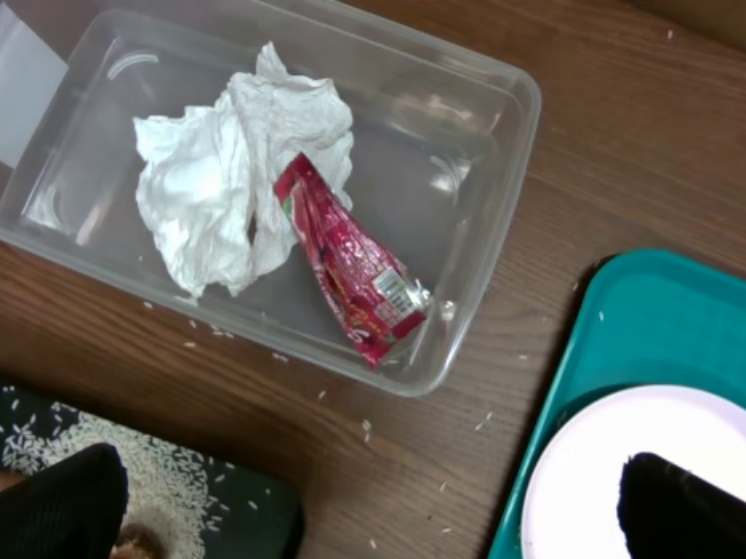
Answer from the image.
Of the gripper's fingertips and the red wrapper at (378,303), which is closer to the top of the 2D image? the red wrapper at (378,303)
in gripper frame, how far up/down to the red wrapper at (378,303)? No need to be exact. 87 millimetres down
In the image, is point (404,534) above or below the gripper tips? below
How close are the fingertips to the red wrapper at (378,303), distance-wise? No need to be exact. ~249 millimetres
